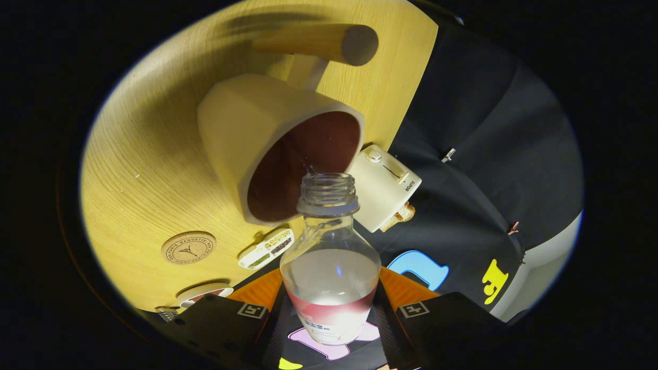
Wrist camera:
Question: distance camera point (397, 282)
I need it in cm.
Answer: 9.4 cm

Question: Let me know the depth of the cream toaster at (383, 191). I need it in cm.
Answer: 34.1 cm

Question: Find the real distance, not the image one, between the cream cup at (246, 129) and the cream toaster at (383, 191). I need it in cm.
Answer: 31.8 cm

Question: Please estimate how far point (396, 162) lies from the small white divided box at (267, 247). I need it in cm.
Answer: 36.7 cm

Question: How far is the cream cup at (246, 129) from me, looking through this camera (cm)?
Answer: 6.0 cm

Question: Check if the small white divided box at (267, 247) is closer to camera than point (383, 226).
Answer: yes

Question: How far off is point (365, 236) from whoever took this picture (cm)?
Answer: 65.4 cm

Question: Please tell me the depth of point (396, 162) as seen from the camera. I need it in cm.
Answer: 38.0 cm

